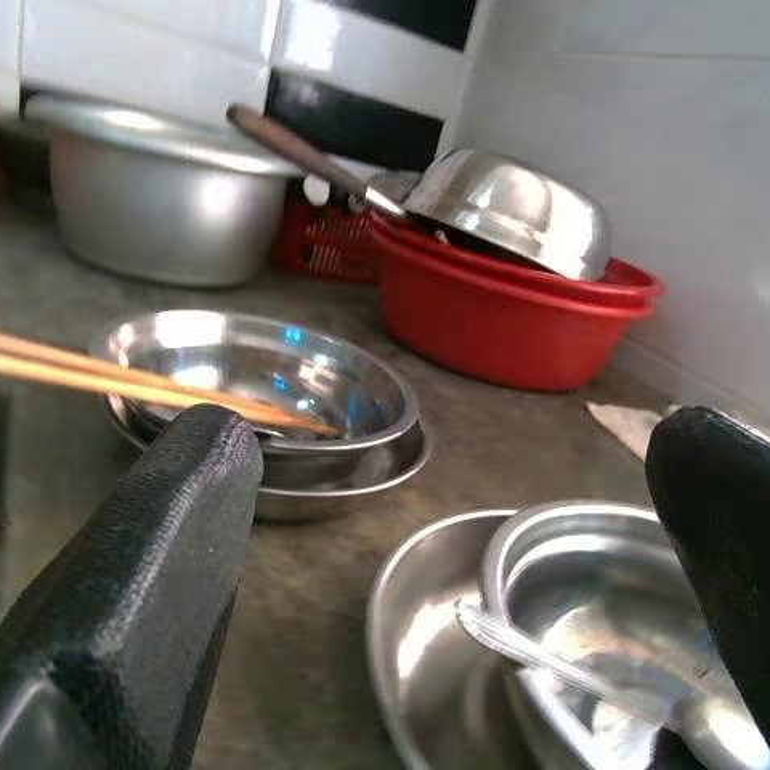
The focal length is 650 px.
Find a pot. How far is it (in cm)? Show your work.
Position in the image: (161, 193)
Edge pixels: (50, 179), (282, 214)
Size in pixels = √((282 - 50)² + (214 - 179)²) = 235 px
Real size ≈ 19.1 cm
Distance from the camera = focal length × real size / size in pixels = 650 × 19.1 / 235 = 52.8 cm
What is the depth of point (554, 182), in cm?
53.7
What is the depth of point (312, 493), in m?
0.268
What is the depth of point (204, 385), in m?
0.345
